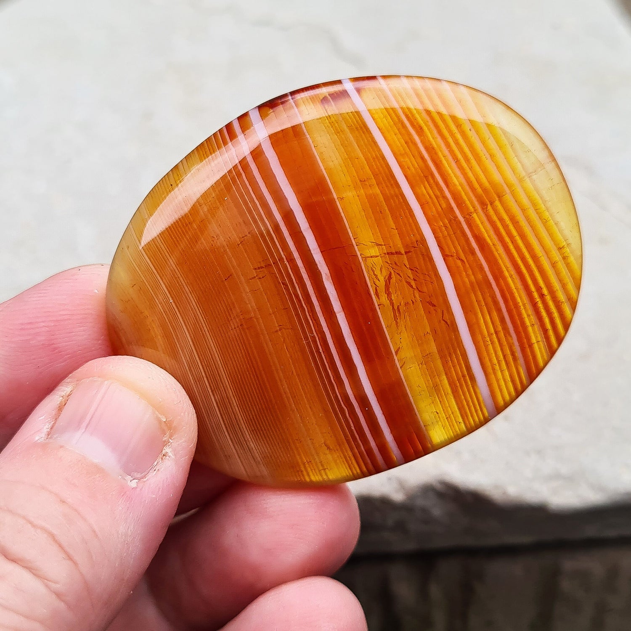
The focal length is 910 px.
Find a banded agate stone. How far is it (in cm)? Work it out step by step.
Position in the image: (349, 277)
Edges: (122, 353), (569, 194)
Apparent span = √((569 − 122)² + (353 − 194)²) = 474 px
Real span ≈ 6.4 cm
Distance = focal length × real span / apparent span = 910 × 6.4 / 474 = 12.3 cm
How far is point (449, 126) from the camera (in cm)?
12.1
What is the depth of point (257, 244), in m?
0.122
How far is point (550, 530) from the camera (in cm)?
17.2
